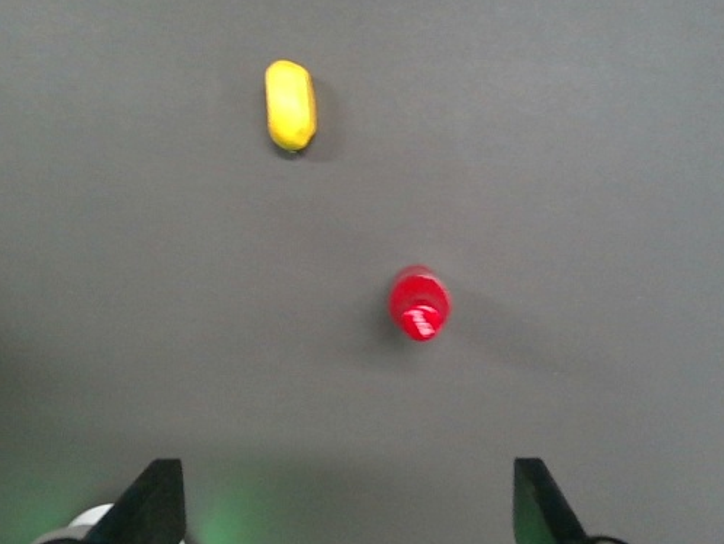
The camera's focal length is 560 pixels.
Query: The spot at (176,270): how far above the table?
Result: It's 0.0 centimeters up.
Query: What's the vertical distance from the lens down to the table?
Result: It's 57.4 centimeters up.
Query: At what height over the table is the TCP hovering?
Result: I'd estimate 42.6 centimeters.
